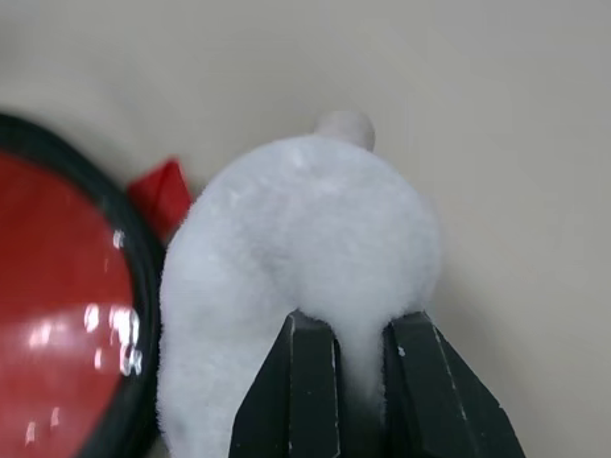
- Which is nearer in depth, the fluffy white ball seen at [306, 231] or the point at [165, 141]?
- The fluffy white ball seen at [306, 231]
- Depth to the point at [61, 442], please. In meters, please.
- 0.154 meters
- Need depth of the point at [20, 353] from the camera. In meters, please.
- 0.165 meters
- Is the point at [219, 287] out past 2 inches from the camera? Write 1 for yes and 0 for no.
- 1
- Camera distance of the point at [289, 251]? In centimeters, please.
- 9.6 centimeters
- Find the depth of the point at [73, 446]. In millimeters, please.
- 154 millimeters
